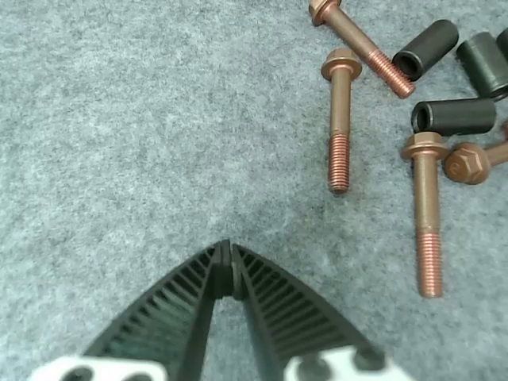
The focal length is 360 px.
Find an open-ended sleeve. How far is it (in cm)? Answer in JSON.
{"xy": [454, 117], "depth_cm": 17.2}
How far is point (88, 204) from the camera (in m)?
0.165
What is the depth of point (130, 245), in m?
0.160
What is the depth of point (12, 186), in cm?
16.6
